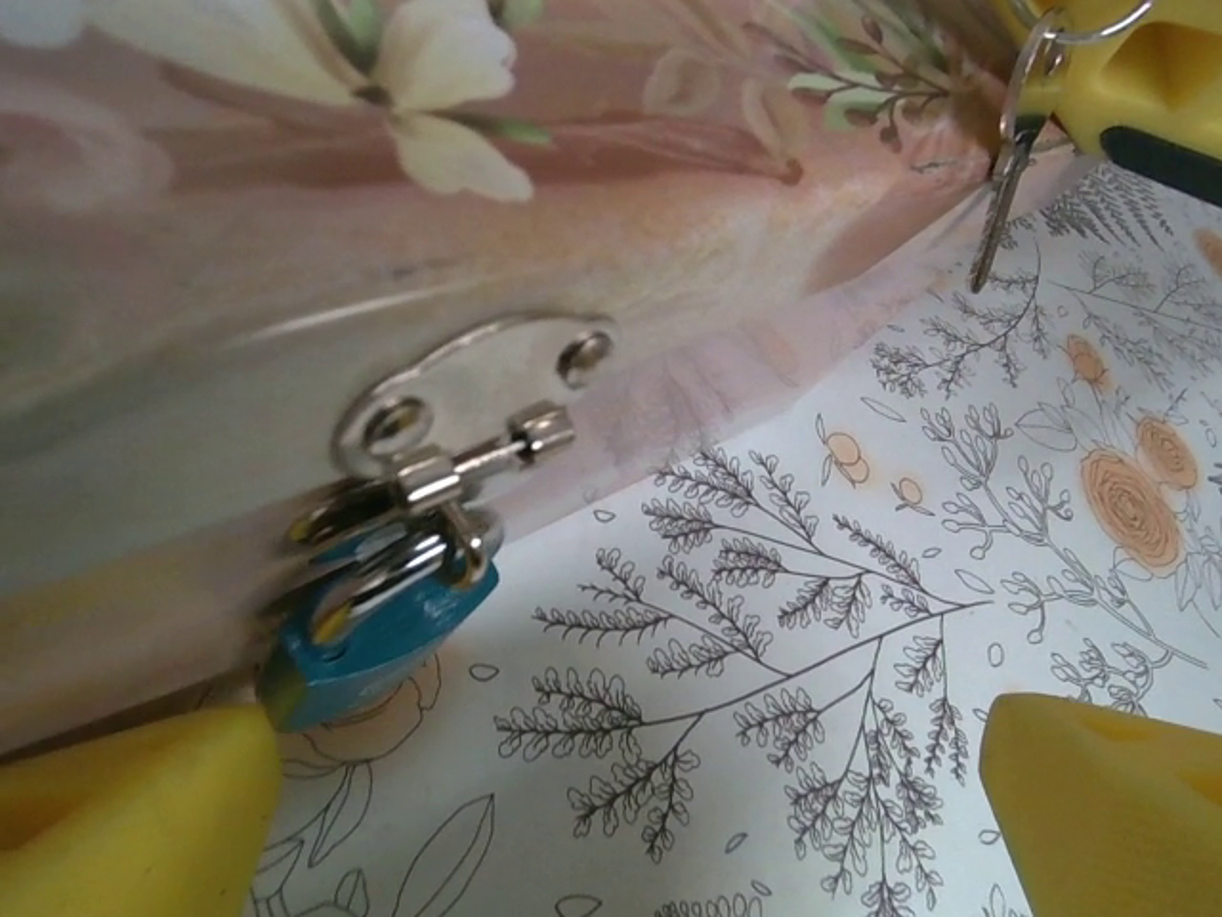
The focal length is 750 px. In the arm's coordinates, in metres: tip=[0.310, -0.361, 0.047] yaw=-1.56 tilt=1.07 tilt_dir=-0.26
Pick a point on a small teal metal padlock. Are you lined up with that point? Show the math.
Small teal metal padlock: at (401, 606)
Going straight down, the gripper lands at: (552, 769)
Error right in the image ≈ -0.032 m
Error up in the image ≈ 0.009 m
Image right, in the arm's axes = (cos(yaw), sin(yaw)) = (cos(-1.56), sin(-1.56)) = (0.011, -1.000)
Image up, in the arm's axes = (-sin(yaw), cos(yaw)) = (1.000, 0.011)
Move = error right × image right + error up × image up = -0.032 × (0.011, -1.000) + 0.009 × (1.000, 0.011) = (0.009, 0.032) m
Target = tip + move = (0.310, -0.361) + (0.009, 0.032) = (0.319, -0.329) m
Length of the move = √(0.009² + 0.032²) = 0.033 m
Lined up (within 0.02 m)? 0.033 ≥ 0.02, so no
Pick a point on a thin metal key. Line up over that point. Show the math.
Thin metal key: at (1041, 62)
Going straight down, the gripper lands at: (552, 769)
Error right in the image ≈ 0.024 m
Error up in the image ≈ 0.064 m
Image right, in the arm's axes = (cos(yaw), sin(yaw)) = (cos(-1.56), sin(-1.56)) = (0.011, -1.000)
Image up, in the arm's axes = (-sin(yaw), cos(yaw)) = (1.000, 0.011)
Move = error right × image right + error up × image up = 0.024 × (0.011, -1.000) + 0.064 × (1.000, 0.011) = (0.064, -0.023) m
Target = tip + move = (0.310, -0.361) + (0.064, -0.023) = (0.374, -0.384) m
Length of the move = √(0.064² + (-0.023)²) = 0.068 m
Lined up already (within 0.02 m)? 0.068 ≥ 0.02, so no
